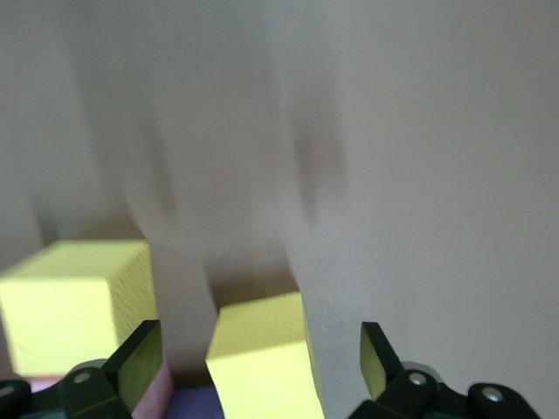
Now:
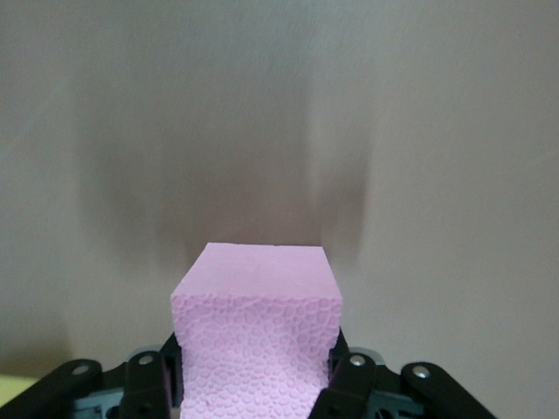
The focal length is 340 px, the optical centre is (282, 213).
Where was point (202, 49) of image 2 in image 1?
out of view
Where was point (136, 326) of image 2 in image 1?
[178, 185]
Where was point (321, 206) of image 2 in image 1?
[307, 55]
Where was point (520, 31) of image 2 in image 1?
out of view
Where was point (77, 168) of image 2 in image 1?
[108, 60]
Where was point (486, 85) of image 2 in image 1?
out of view
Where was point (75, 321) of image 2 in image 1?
[131, 189]
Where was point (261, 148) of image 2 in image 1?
[248, 13]
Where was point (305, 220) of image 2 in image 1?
[295, 69]
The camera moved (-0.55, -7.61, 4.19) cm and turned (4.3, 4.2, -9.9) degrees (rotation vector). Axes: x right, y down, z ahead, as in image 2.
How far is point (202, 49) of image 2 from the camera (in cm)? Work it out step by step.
Same point in image 1: out of view, so can't triangulate
Depth ≈ 15.8 cm
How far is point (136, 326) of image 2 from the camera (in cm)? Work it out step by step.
Same point in image 1: (178, 185)
Lens distortion: small
Corrected for the turn = (178, 185) rotated by (-4.3, -4.2, 9.9) degrees = (155, 190)
Disparity in y = 190 − 326 = -136 px
Pixels from centre = 190 − 213 = -23 px
Depth = (focal length × move down − pixels from centre × move ahead) ÷ disparity = (340 × (-7.61) − (-23) × 4.19) ÷ (-136) = (-2587.4 − (-96.37)) ÷ (-136) = -2491.03 ÷ (-136) = 18.3 cm
